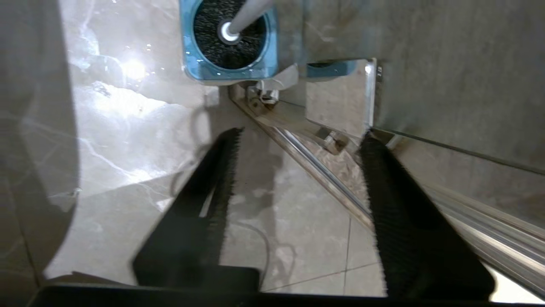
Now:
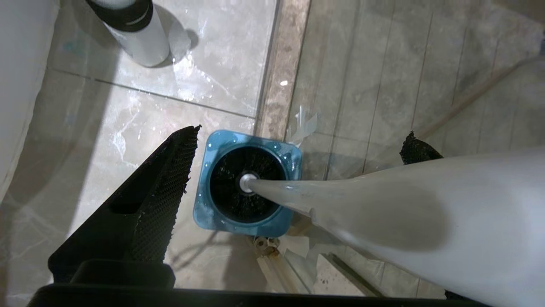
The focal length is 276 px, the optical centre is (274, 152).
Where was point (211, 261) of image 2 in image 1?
[215, 135]
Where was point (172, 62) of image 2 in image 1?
out of view
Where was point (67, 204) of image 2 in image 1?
[63, 109]
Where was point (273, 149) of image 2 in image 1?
out of view
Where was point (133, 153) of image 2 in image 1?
[106, 45]
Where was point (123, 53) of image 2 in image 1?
out of view
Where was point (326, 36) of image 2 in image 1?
out of view
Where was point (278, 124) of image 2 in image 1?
out of view
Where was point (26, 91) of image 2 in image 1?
out of view
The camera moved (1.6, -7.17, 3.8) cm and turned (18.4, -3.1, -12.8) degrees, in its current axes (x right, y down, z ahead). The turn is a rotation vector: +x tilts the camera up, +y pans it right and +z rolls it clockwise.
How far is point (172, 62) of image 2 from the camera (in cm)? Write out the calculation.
Match in image 1: out of view, so can't triangulate
Depth ≈ 43.0 cm
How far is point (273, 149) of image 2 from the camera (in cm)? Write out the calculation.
Match in image 1: out of view, so can't triangulate
Depth ≈ 28.9 cm
